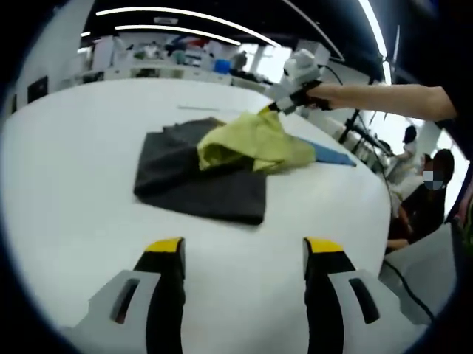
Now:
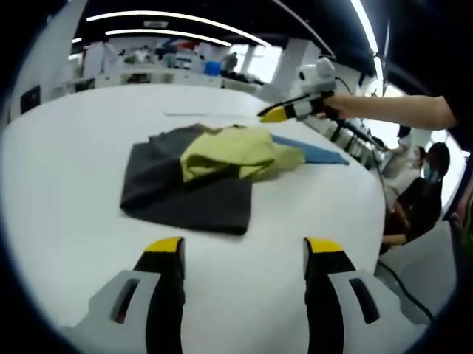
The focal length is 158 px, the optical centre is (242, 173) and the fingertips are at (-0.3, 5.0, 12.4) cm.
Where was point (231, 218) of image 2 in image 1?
[247, 208]
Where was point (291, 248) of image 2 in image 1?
[295, 245]
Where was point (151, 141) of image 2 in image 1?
[165, 131]
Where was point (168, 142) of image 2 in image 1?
[182, 133]
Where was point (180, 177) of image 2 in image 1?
[197, 165]
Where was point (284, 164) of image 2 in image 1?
[296, 160]
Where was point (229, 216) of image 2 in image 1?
[245, 206]
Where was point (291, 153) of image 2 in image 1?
[302, 151]
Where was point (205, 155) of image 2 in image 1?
[223, 144]
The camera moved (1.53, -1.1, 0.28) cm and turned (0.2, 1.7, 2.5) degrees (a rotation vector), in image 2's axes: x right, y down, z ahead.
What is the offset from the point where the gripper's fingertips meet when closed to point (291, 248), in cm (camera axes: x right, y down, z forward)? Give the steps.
Same point in image 1: (295, 245)
Lens distortion: too large to triangulate
Depth ≈ 17.0 cm
Right of the camera ≈ 6.0 cm
Down from the camera ≈ 9.2 cm
From the fingertips = (right, down, depth) - fingertips = (6.0, 9.2, 17.0) - (-0.3, 5.0, 12.4) = (6.3, 4.2, 4.6) cm
Would closing now pinch that exact spot? no
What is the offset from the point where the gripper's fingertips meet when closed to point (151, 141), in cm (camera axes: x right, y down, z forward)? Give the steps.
Same point in image 1: (165, 131)
Lens distortion: too large to triangulate
Depth ≈ 24.4 cm
Right of the camera ≈ -16.4 cm
Down from the camera ≈ -5.8 cm
From the fingertips = (right, down, depth) - fingertips = (-16.4, -5.8, 24.4) - (-0.3, 5.0, 12.4) = (-16.1, -10.8, 12.0) cm
Would closing now pinch that exact spot? no
